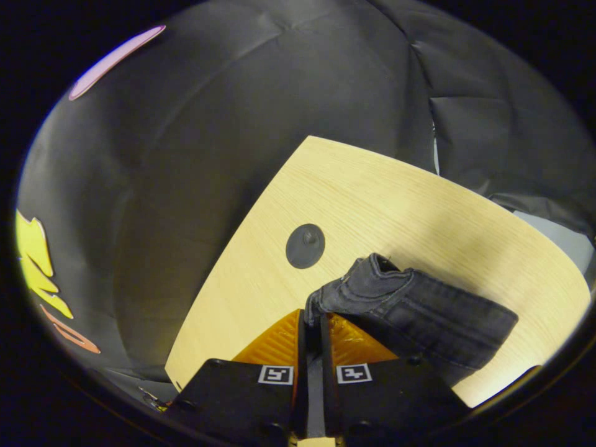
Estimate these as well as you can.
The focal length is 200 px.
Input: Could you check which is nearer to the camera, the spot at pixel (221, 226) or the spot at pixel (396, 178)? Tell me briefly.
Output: The spot at pixel (396, 178) is closer to the camera.
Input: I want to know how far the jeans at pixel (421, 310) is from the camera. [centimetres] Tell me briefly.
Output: Roughly 10 cm.
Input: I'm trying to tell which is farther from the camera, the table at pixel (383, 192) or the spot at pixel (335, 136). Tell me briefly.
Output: That's the spot at pixel (335, 136).
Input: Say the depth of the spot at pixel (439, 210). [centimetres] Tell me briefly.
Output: About 14 cm.
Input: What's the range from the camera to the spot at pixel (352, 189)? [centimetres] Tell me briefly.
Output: About 21 cm.
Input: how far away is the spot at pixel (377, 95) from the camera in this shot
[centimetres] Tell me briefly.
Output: Estimated at 27 cm.
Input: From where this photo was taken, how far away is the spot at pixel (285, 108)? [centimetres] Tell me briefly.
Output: 25 cm, roughly.
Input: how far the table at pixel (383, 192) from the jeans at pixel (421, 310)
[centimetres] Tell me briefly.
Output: That's roughly 13 cm.
